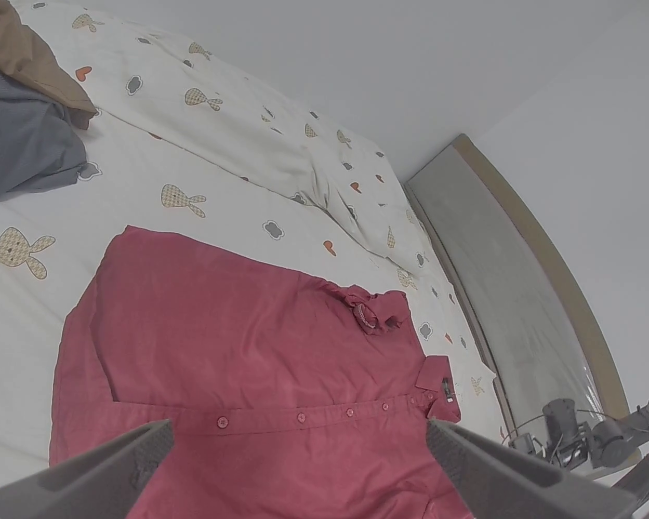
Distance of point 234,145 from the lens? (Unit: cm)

53.8 cm

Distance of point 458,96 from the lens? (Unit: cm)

109.6 cm

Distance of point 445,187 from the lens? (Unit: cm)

126.8 cm

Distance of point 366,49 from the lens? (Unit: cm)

86.5 cm

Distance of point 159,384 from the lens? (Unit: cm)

22.3 cm

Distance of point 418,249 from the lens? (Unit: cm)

81.4 cm

